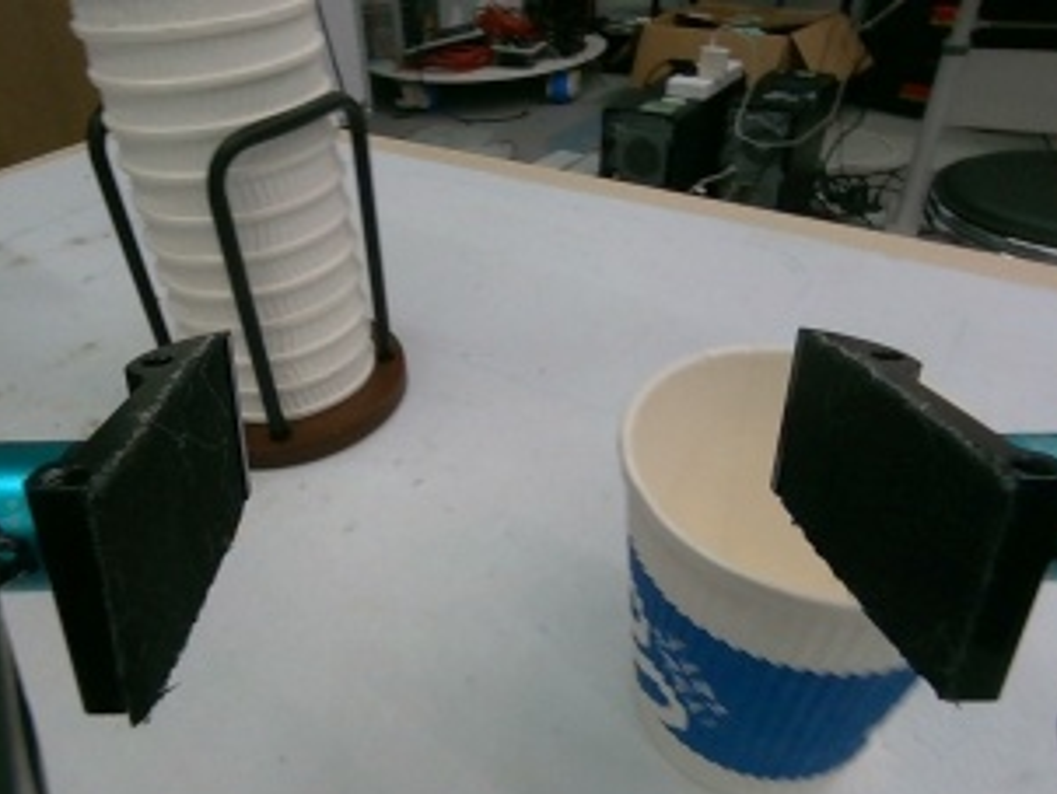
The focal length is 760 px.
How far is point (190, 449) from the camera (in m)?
0.089
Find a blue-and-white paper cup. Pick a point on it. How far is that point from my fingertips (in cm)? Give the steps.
Where the fingertips would meet: pixel (510, 476), depth ≈ 11.2 cm
Blue-and-white paper cup: pixel (775, 676), depth ≈ 14.5 cm
Ahead = object depth − fingertip depth = 14.5 − 11.2 = 3.3 cm
Right of the fingertips ≈ 5.3 cm
Down from the fingertips ≈ 4.1 cm
Total distance = √(ahead² + right² + down²) = √(3.3² + 5.3² + 4.1²) = 7.5 cm
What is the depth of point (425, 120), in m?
2.808
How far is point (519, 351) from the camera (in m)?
0.352
